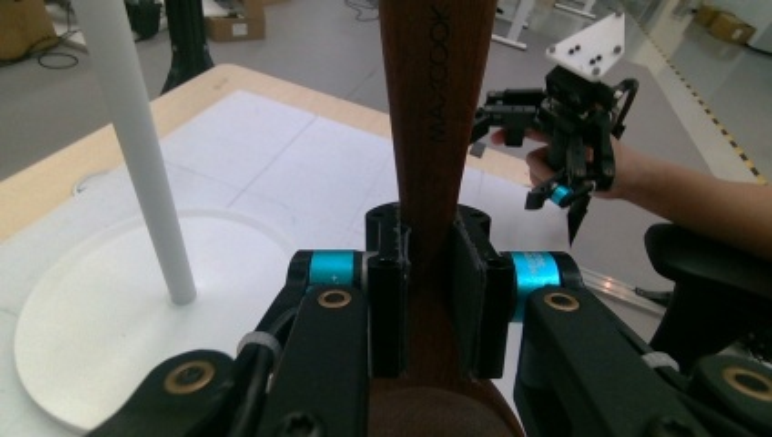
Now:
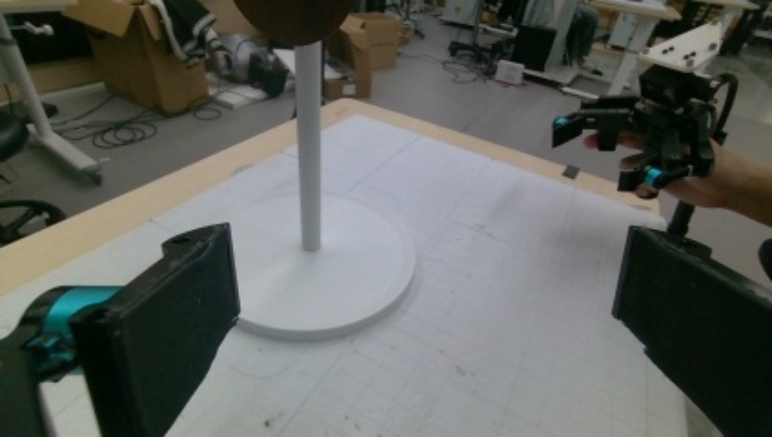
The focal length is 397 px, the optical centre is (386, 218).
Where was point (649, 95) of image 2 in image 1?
[554, 95]
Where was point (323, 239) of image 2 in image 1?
[198, 284]
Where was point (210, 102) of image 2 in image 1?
[60, 45]
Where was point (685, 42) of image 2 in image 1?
[591, 41]
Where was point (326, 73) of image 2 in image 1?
[209, 11]
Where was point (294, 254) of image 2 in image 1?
[160, 311]
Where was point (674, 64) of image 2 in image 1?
[580, 70]
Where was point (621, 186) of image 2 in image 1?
[529, 204]
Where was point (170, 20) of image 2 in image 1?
out of view
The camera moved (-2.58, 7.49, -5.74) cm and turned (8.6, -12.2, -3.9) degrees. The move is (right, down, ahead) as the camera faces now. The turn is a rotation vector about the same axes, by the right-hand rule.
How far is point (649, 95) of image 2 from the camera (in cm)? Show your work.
Match in image 1: (554, 95)
Lens distortion: small
With the camera's turn undone = (554, 95) rotated by (-8.6, 12.2, 3.9) degrees = (664, 163)
Parallax in y = 163 - 95 = 68 px
Pixels from centre = 163 - 218 = -55 px
Depth = (focal length * move down - pixels from centre * move ahead) / parallax = (397 * 7.49 - (-55) * (-5.74)) / 68 = (2973.53 - 315.7) / 68 = 2657.83 / 68 = 39.1 cm
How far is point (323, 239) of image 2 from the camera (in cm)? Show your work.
Match in image 1: (198, 284)
Lens distortion: small
With the camera's turn undone = (198, 284) rotated by (-8.6, 12.2, 3.9) degrees = (283, 330)
Parallax in y = 330 - 239 = 91 px
Pixels from centre = 330 - 218 = 112 px
Depth = (focal length * move down - pixels from centre * move ahead) / parallax = (397 * 7.49 - 112 * (-5.74)) / 91 = (2973.53 - (-642.88)) / 91 = 3616.41 / 91 = 39.7 cm
